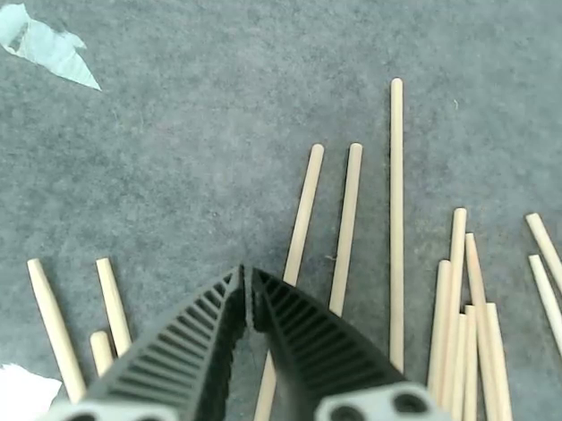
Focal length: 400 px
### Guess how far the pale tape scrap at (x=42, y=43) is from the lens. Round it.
0.16 m

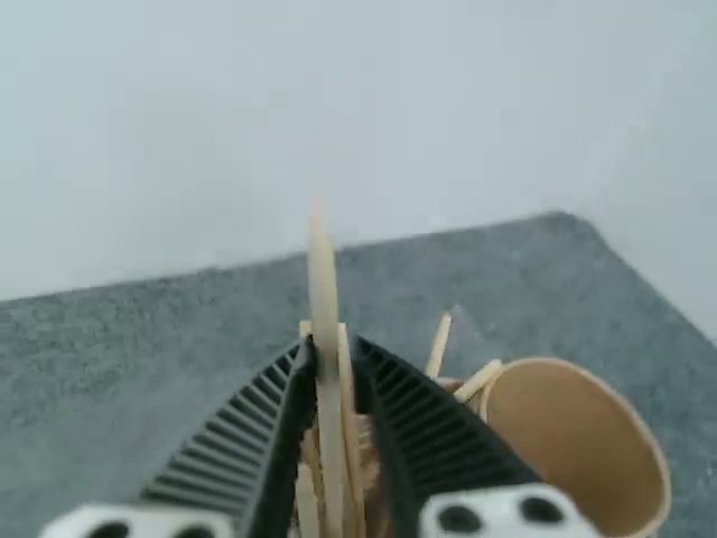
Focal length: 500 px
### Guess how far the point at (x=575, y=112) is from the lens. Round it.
0.54 m

